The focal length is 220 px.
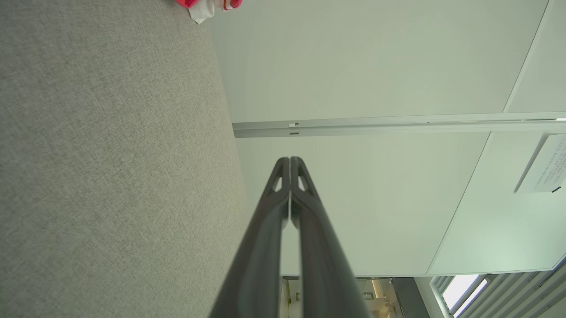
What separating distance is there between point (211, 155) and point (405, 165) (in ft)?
2.465

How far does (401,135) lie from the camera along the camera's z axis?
743 millimetres

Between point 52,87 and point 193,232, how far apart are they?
0.216 metres

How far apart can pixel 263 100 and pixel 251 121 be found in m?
0.088

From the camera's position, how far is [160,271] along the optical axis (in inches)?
8.51

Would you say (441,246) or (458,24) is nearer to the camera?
(458,24)

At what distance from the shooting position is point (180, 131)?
242 mm

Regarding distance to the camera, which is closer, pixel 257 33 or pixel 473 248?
pixel 257 33

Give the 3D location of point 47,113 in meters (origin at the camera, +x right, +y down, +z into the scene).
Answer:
(-0.129, -0.022, 0.112)

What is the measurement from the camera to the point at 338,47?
0.613m

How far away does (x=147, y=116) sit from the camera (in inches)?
7.49

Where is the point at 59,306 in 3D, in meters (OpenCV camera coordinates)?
(-0.135, 0.094, 0.120)

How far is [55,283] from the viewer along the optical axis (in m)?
0.118

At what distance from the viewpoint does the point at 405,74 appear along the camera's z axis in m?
0.645

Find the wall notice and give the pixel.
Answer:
(546, 165)

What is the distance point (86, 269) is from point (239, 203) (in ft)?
1.122

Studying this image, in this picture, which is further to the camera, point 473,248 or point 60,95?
point 473,248

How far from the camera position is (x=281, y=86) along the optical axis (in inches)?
26.57
